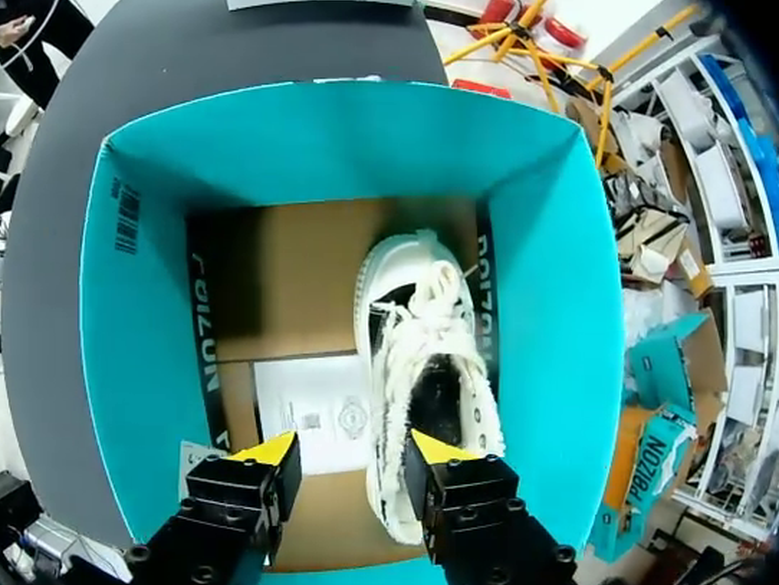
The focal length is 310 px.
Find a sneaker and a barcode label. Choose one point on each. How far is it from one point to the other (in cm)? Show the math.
Sneaker: at (413, 308), depth ≈ 20.0 cm
Barcode label: at (128, 204), depth ≈ 13.1 cm
Difference across the image ≈ 18.2 cm
Depth difference = 20.0 - 13.1 = 6.9 cm
Distance = sqrt(difference across the image^2 + depth difference^2) = sqrt(18.2^2 + 6.9^2) = 19.5 cm
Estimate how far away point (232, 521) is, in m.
0.065
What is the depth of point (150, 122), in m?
0.100
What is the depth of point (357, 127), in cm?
14.6
